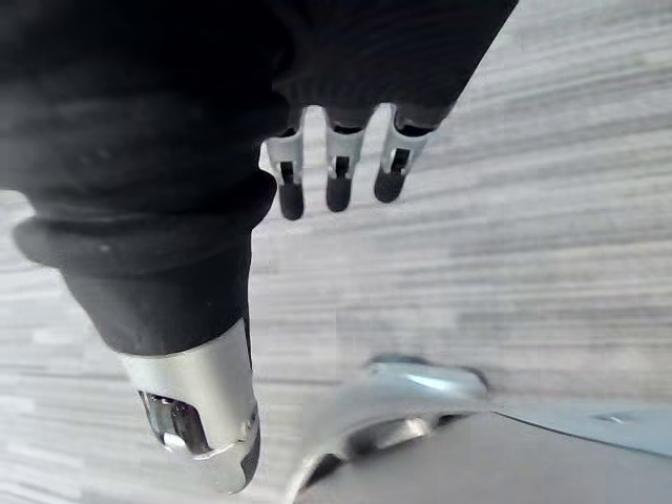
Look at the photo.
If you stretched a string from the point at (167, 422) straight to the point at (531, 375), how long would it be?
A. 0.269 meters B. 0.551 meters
B

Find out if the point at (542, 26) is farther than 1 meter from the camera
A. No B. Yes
A

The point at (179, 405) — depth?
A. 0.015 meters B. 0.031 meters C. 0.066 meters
C

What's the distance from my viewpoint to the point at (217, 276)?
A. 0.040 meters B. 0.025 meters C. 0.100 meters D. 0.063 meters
D

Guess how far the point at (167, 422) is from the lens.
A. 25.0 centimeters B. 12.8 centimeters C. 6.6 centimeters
C

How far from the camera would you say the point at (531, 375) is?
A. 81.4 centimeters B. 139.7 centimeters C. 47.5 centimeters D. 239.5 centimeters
C

